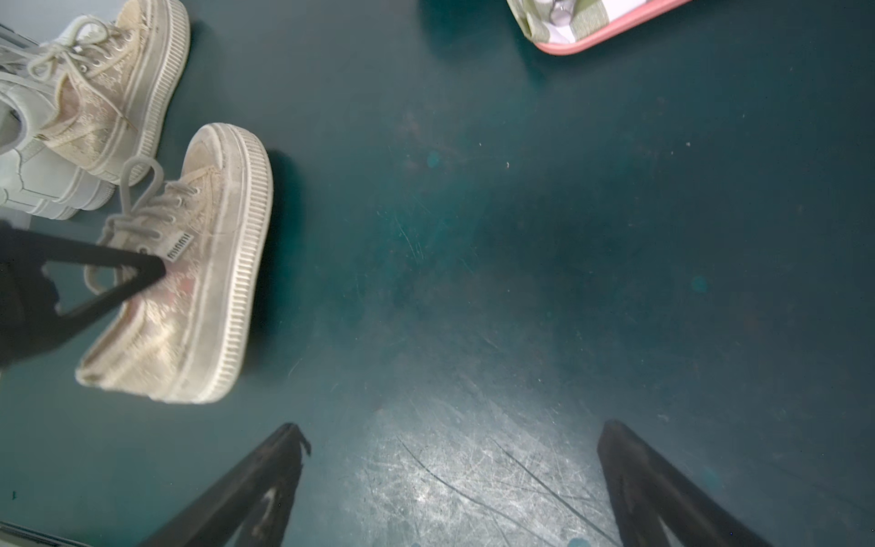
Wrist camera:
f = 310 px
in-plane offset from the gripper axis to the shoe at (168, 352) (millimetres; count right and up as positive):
[-221, -75]
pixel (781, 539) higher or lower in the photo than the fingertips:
lower
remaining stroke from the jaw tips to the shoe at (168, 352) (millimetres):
126
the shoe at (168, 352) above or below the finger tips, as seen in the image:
above
